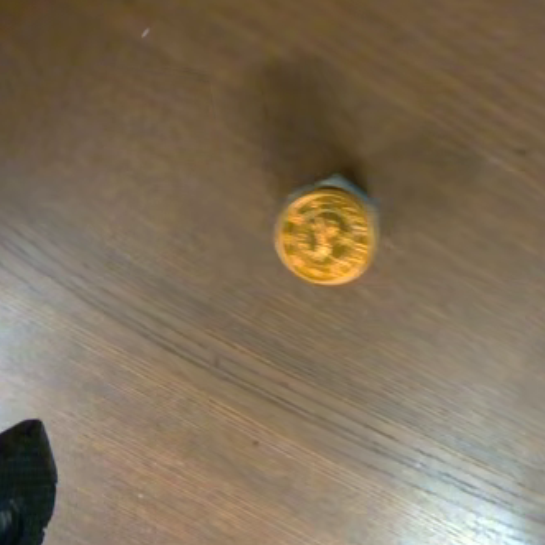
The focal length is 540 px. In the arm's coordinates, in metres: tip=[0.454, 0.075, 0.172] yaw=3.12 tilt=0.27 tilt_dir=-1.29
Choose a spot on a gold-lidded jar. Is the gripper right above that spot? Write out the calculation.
Gold-lidded jar: at (326, 231)
Where the gripper would land: (340, 274)
Offset right in the picture ≈ -0.006 m
Offset up in the picture ≈ 0.019 m
Picture right, in the arm's axes = (cos(yaw), sin(yaw)) = (cos(3.12), sin(3.12)) = (-1.000, 0.022)
Picture up, in the arm's axes = (-sin(yaw), cos(yaw)) = (-0.022, -1.000)
Move = offset right · picture right + offset up · picture up = -0.006 · (-1.000, 0.022) + 0.019 · (-0.022, -1.000) = (0.006, -0.019) m
Target = tip + move = (0.454, 0.075) + (0.006, -0.019) = (0.460, 0.056) m
Length of the move = √(0.006² + (-0.019)²) = 0.01992 m
Lined up (within 0.02 m)? 0.01992 < 0.02, so yes
